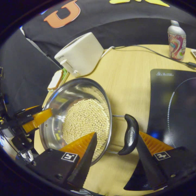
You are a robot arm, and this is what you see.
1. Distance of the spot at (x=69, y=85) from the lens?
About 10.2 in from the camera.
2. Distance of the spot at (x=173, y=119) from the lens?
About 4.5 in from the camera.
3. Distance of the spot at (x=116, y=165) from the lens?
About 6.0 in from the camera.
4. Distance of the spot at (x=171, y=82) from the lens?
About 5.7 in from the camera.
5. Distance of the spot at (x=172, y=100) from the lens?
About 5.1 in from the camera.
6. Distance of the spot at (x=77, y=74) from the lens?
About 14.8 in from the camera.
